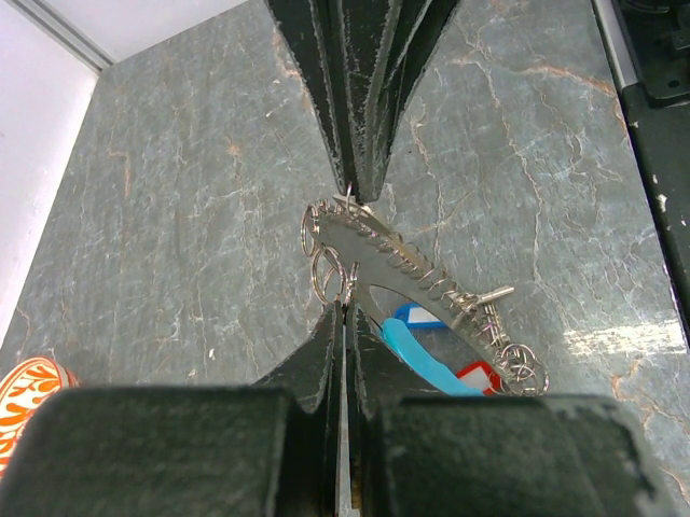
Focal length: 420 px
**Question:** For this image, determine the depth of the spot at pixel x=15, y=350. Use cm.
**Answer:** 51.0 cm

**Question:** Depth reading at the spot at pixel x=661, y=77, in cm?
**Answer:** 29.2 cm

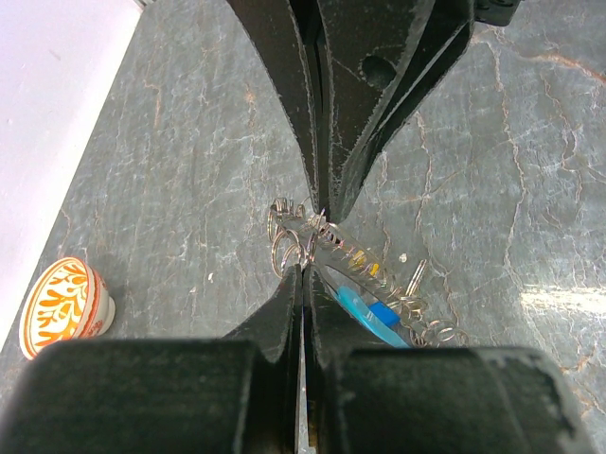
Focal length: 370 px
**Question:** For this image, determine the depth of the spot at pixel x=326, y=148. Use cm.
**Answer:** 11.5 cm

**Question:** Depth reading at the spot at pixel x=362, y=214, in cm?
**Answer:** 33.7 cm

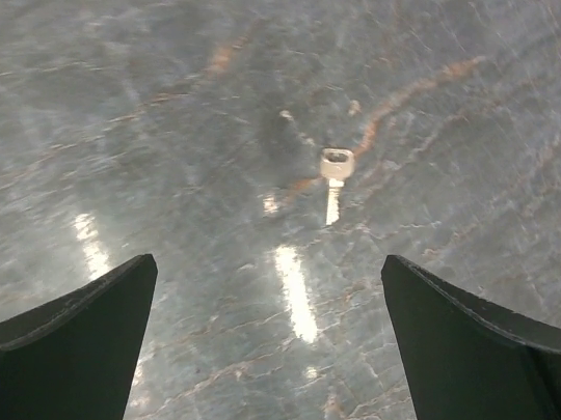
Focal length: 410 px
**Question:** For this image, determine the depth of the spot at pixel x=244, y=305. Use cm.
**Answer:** 28.6 cm

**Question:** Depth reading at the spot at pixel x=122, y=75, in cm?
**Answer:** 26.0 cm

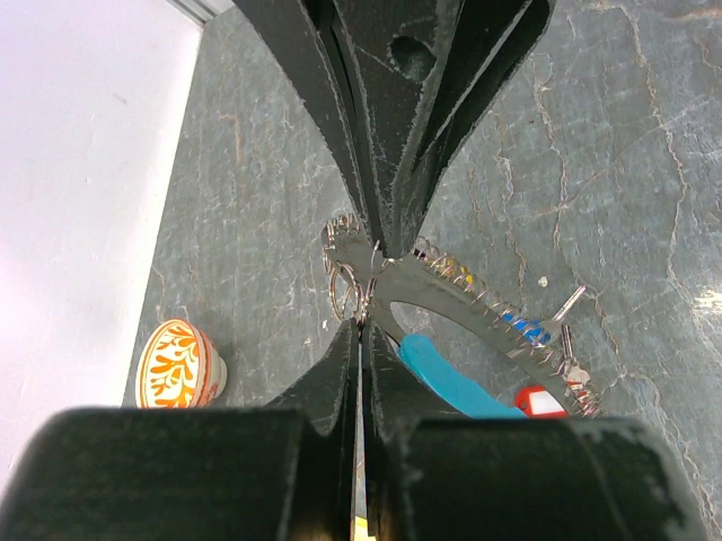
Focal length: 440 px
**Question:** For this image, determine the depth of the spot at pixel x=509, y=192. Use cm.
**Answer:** 34.5 cm

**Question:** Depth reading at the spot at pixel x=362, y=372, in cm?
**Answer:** 10.2 cm

